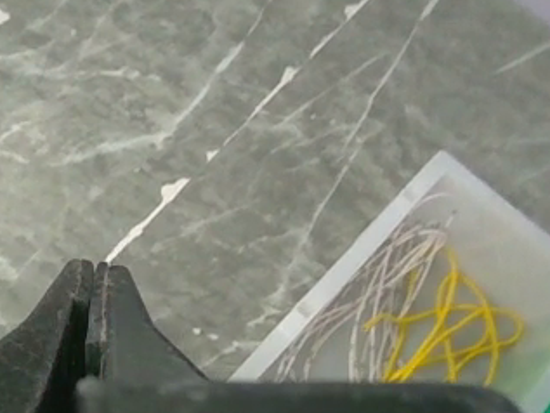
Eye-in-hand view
[request] Which sits further from the lens, point x=137, y=314 or point x=134, y=120? Reply in plain English.
[reply] It's point x=134, y=120.
[request] Looking at this photo, what's the depth of point x=278, y=104? Give it in millimeters. Reply in plain English.
[reply] Depth: 523 mm.
[request] Looking at this photo, what's the depth of point x=283, y=163? Give it in millimeters. Reply in plain English.
[reply] Roughly 508 mm from the viewpoint.
[request] distance camera point x=245, y=125
Give it in millimeters. Reply in plain English.
[reply] The depth is 513 mm.
[request] Camera distance of point x=18, y=26? Give it in millimeters. Reply in plain English.
[reply] It's about 506 mm away.
[request] What distance separates point x=202, y=212 from the camera? Give it in millimeters. Reply in plain English.
[reply] Roughly 485 mm from the viewpoint.
